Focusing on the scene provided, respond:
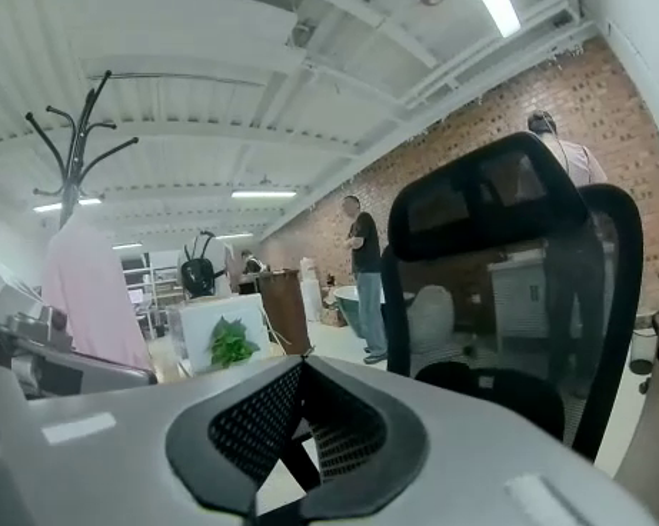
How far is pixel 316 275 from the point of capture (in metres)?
4.75

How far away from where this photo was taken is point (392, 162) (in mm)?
2806

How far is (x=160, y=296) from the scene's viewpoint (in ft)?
14.71

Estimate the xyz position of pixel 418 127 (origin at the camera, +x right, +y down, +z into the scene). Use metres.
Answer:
(1.131, -1.660, 2.336)

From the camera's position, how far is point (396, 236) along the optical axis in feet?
1.48

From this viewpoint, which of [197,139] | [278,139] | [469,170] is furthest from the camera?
[278,139]

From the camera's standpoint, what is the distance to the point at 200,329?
58.5 cm

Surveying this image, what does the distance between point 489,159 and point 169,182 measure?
4138mm

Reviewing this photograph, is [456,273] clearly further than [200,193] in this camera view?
No

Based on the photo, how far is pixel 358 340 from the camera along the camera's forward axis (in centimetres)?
287.5

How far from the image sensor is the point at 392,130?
2.69 m

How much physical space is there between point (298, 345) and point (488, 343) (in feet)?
6.65

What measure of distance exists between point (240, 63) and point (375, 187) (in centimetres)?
241.7

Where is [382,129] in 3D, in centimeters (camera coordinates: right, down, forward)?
(80.6, -194.6, 282.8)

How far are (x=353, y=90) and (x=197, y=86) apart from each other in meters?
1.54

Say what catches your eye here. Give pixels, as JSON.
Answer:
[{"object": "black coat rack", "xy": [73, 146]}]

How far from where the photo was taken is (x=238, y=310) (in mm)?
683

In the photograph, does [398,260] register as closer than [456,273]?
No
